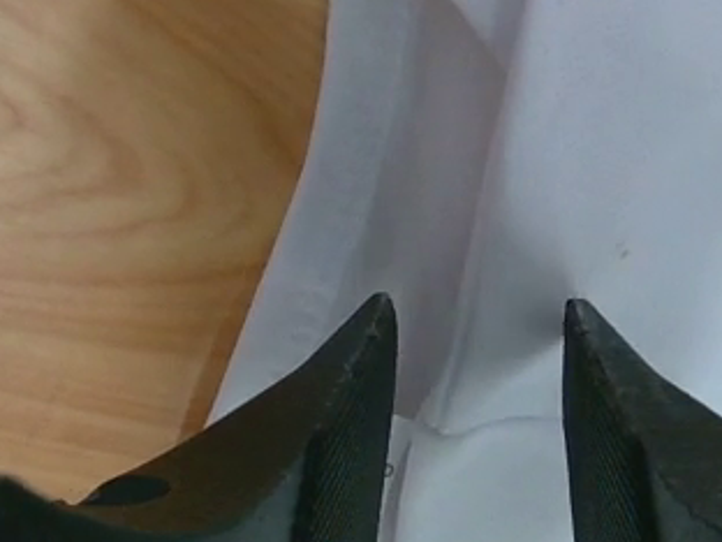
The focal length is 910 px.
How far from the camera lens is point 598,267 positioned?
15.5cm

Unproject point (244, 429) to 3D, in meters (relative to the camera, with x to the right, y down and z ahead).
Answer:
(-0.012, 0.016, 0.096)

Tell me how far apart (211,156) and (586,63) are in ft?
0.201

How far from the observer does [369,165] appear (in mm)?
151

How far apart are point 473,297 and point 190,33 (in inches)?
2.43

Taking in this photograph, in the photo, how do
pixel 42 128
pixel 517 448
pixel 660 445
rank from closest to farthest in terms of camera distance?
pixel 660 445 < pixel 42 128 < pixel 517 448

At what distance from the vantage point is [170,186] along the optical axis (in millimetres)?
147

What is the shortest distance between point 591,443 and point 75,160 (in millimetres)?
87

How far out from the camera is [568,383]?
0.145m

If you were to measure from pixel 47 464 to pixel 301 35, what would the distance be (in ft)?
0.268

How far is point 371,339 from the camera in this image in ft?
0.425

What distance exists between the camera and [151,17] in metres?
0.137

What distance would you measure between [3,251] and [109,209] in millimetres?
17

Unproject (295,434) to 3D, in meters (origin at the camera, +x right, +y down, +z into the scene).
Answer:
(-0.006, 0.016, 0.094)

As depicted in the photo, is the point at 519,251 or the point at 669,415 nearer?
the point at 669,415

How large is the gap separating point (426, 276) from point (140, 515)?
91 millimetres

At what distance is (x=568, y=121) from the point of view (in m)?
0.142

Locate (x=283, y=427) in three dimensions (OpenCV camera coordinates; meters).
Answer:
(-0.008, 0.016, 0.096)

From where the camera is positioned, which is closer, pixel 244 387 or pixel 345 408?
pixel 345 408

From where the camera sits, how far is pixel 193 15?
0.138 meters

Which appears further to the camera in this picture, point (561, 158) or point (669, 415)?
point (561, 158)

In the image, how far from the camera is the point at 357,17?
141 millimetres

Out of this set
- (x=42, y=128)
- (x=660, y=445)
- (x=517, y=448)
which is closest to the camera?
(x=660, y=445)
